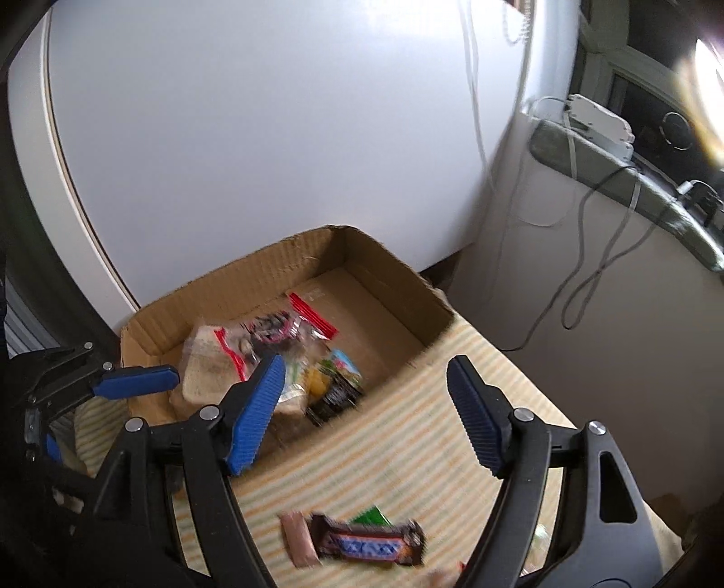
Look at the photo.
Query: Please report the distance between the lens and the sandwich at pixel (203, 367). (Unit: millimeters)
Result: approximately 191 millimeters
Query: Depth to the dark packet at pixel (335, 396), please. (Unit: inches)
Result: approximately 7.9 inches
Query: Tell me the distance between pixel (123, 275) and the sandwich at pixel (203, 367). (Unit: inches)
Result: approximately 4.9 inches
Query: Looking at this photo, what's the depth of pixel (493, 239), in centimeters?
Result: approximately 55.4 centimeters
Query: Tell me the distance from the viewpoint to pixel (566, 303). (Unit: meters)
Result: approximately 0.449 meters
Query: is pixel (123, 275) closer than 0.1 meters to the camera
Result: no
